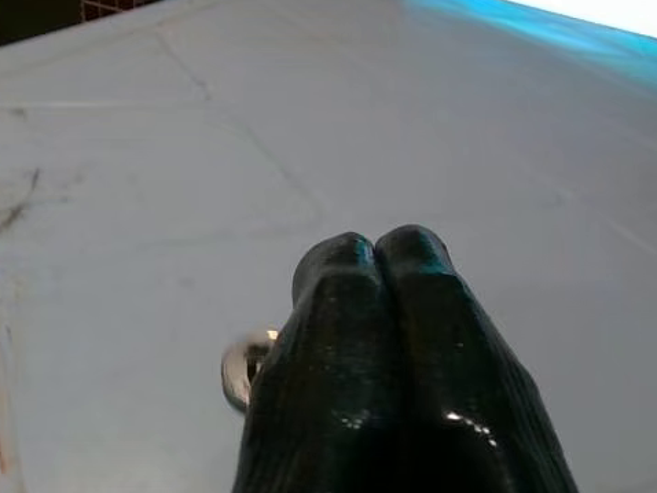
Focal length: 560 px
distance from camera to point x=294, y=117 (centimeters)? Estimated at 27.0 centimeters.
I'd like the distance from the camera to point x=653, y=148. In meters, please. Point x=653, y=148 sits about 0.322 meters away.
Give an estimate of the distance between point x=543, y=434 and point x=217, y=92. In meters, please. About 0.253 meters apart.
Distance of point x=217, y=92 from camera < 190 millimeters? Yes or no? No.
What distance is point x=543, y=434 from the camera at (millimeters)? Around 63 millimeters.
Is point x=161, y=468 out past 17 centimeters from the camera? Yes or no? No.
